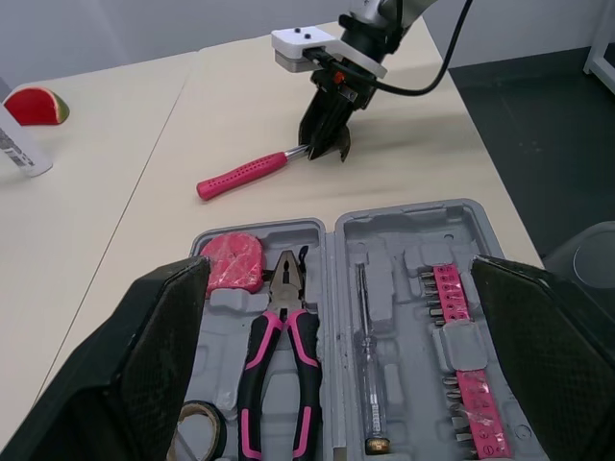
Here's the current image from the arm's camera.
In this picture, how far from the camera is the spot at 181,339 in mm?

77mm.

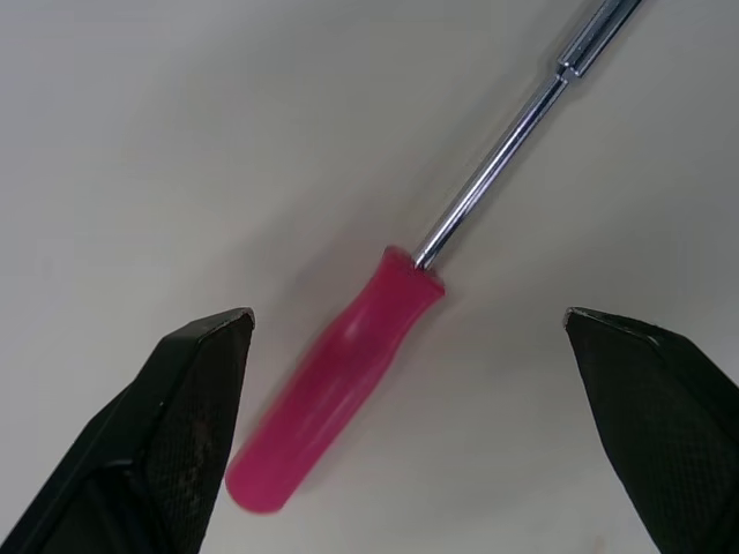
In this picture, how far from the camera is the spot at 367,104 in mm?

113mm.

